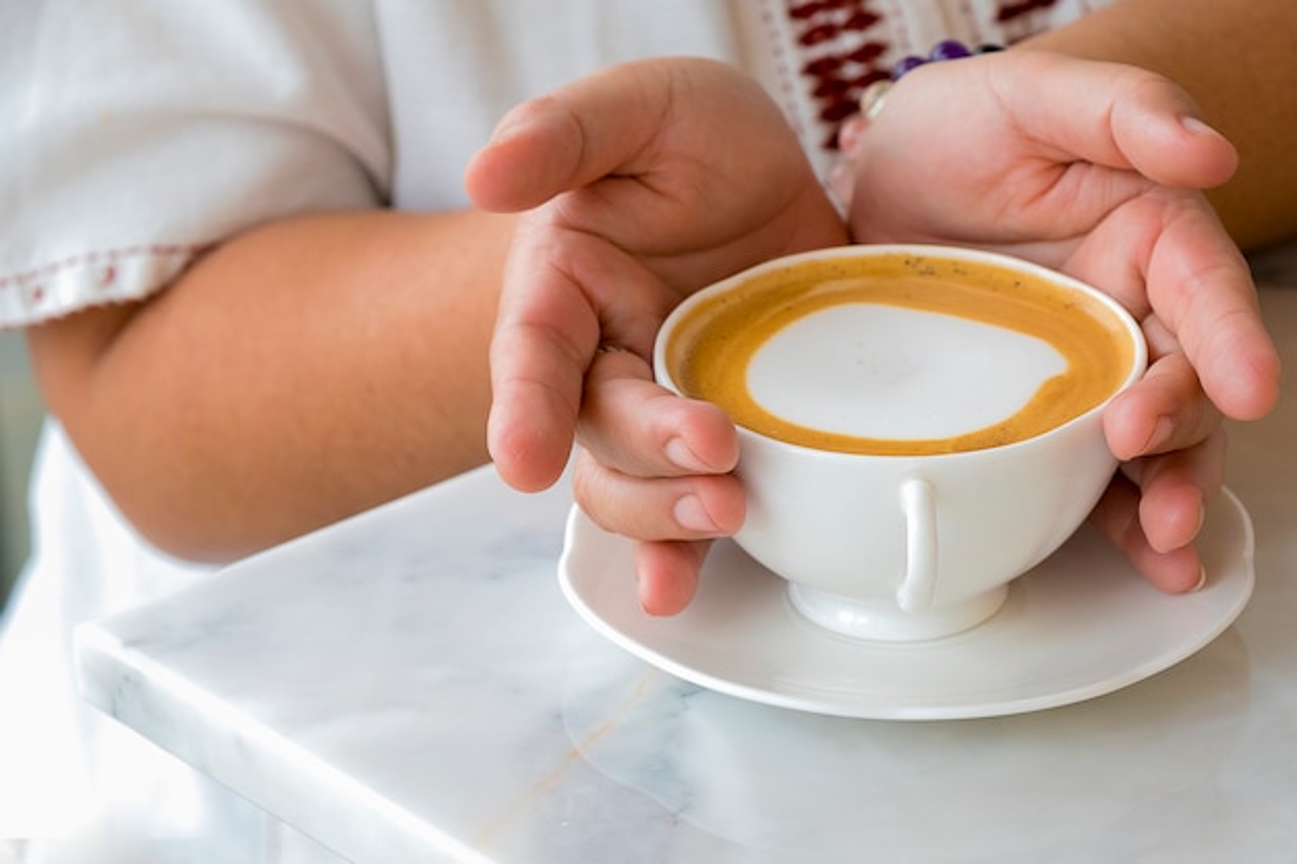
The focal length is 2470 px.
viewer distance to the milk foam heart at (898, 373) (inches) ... 21.6
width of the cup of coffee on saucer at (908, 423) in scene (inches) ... 3.9
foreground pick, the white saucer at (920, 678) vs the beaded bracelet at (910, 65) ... white saucer
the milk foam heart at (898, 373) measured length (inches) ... 2.8
